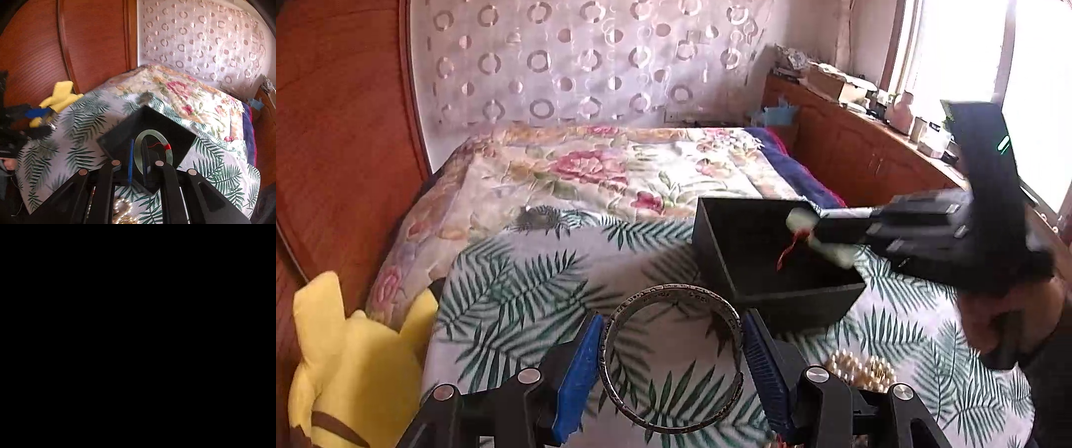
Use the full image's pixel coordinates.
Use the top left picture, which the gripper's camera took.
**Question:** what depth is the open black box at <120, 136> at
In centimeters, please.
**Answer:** 21.5

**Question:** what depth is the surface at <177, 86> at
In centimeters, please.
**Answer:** 96.1

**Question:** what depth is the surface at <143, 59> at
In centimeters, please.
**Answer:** 205.1

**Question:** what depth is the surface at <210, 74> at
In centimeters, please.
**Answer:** 141.2

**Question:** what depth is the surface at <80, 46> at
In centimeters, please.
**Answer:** 63.3

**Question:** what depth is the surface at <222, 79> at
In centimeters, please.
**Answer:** 132.0

